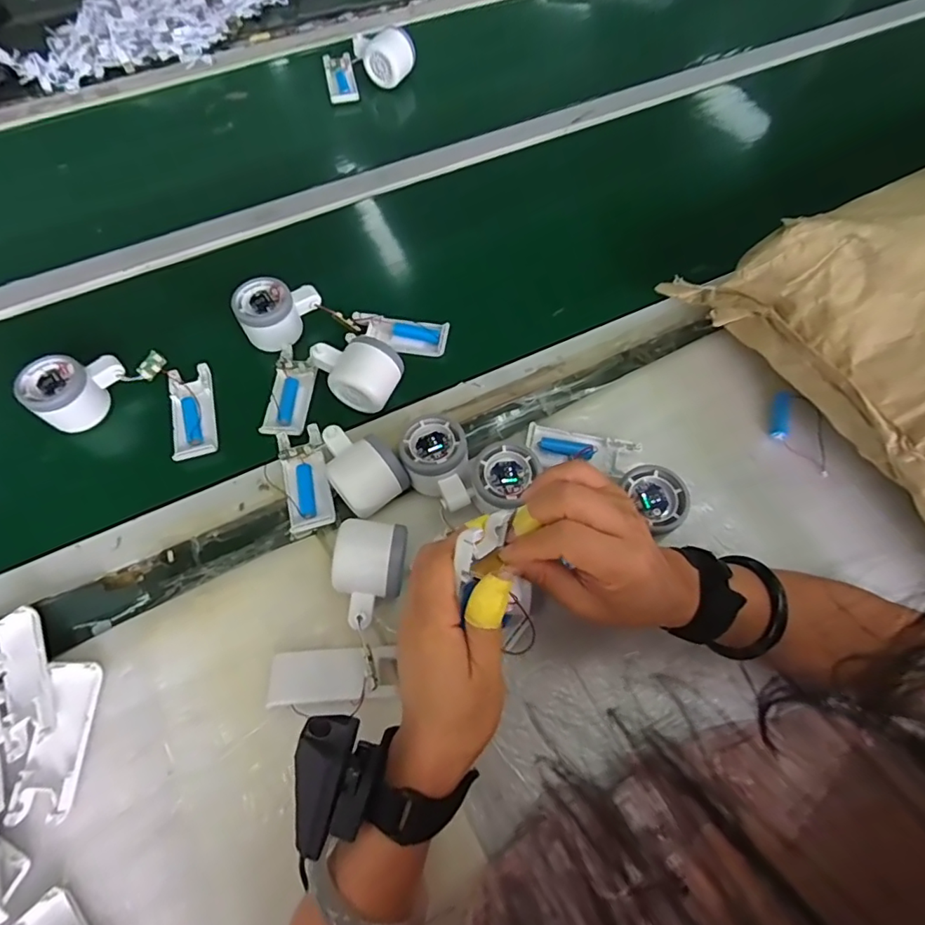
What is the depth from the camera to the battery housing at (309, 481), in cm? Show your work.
Edge pixels: (282, 433), (298, 538)
Physical span across the view ~ 9.8 cm
Span in pixels = sqrt((298 - 282)**2 + (538 - 433)**2) = 106 px
Focal length ~ 520 px
Distance = focal length * physical span / span in pixels = 520 * 9.8 / 106 = 48.1 cm
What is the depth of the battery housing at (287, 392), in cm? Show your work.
Edge pixels: (291, 347), (267, 435)
Physical span across the view ~ 9.2 cm
Span in pixels = sqrt((291 - 267)**2 + (435 - 347)**2) = 91 px
Distance = focal length * physical span / span in pixels = 520 * 9.2 / 91 = 52.6 cm
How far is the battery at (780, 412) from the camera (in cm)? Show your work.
Edge pixels: (784, 390), (777, 439)
Physical span across the view ~ 4.9 cm
Span in pixels = sqrt((784 - 777)**2 + (439 - 390)**2) = 49 px
Distance = focal length * physical span / span in pixels = 520 * 4.9 / 49 = 52.0 cm
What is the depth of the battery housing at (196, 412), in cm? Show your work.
Edge pixels: (175, 369), (184, 461)
Physical span across the view ~ 9.1 cm
Span in pixels = sqrt((184 - 175)**2 + (461 - 369)**2) = 92 px
Distance = focal length * physical span / span in pixels = 520 * 9.1 / 92 = 51.4 cm
